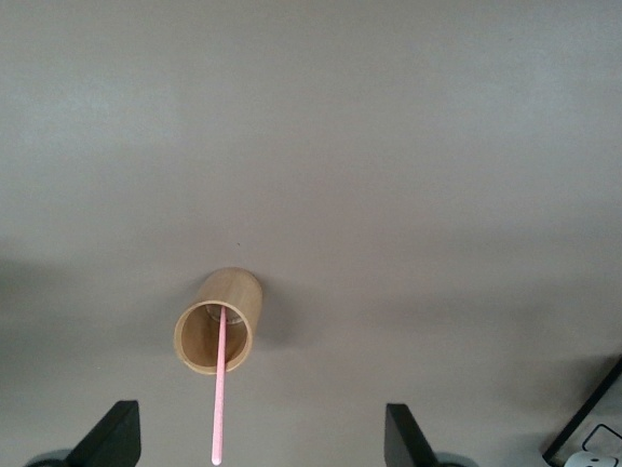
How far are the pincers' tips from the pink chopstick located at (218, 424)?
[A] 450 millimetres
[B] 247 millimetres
[B] 247 millimetres
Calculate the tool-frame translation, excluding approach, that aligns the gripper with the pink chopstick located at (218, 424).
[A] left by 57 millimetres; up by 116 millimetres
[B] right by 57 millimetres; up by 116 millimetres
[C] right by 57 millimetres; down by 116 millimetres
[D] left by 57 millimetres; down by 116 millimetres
[D] left by 57 millimetres; down by 116 millimetres
